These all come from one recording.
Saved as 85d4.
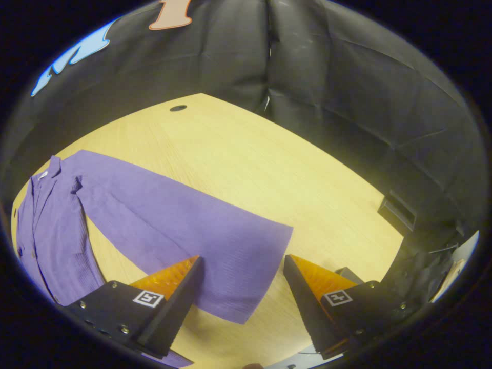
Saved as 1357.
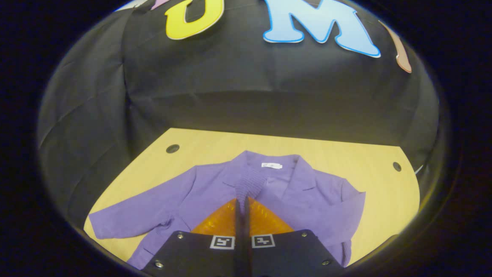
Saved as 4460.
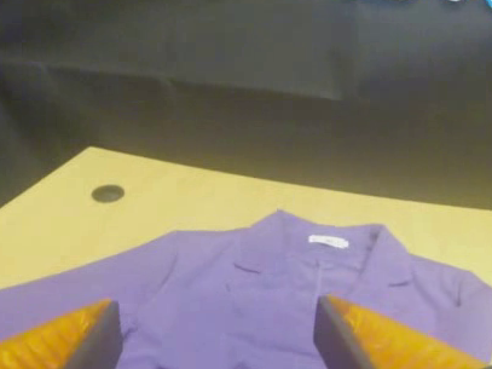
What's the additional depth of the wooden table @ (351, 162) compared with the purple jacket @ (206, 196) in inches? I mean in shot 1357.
Just about 2.3 inches.
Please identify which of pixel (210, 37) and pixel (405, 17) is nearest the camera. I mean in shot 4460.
The closer one is pixel (405, 17).
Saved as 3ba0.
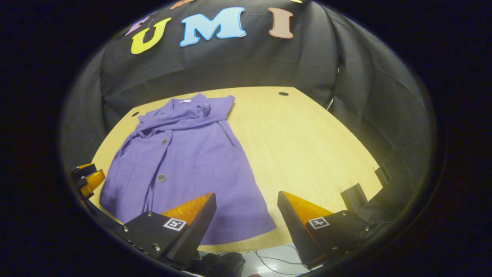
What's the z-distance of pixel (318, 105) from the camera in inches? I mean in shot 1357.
That's 14.4 inches.
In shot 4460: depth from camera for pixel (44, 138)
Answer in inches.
Somewhere near 31.1 inches.
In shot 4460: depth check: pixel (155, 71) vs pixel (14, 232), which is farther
My answer is pixel (155, 71).
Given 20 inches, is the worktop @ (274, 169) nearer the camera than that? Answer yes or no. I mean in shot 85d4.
Yes.
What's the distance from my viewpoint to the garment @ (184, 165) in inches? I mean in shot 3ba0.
The garment @ (184, 165) sits about 9.8 inches away.
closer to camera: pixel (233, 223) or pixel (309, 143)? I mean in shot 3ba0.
Looks like pixel (233, 223).
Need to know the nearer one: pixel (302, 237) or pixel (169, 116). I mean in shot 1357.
Pretty sure it's pixel (302, 237).
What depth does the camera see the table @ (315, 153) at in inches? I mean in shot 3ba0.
11.2 inches from the camera.
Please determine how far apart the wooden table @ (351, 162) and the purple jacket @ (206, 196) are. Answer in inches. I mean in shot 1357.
I get 16.9 inches.
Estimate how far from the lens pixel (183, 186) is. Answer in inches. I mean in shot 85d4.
I'd estimate 8.5 inches.
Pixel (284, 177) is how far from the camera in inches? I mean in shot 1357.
The depth is 12.4 inches.
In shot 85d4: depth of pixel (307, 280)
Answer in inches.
3.5 inches.
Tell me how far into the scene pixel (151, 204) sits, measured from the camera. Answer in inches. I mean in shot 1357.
Somewhere near 9.1 inches.
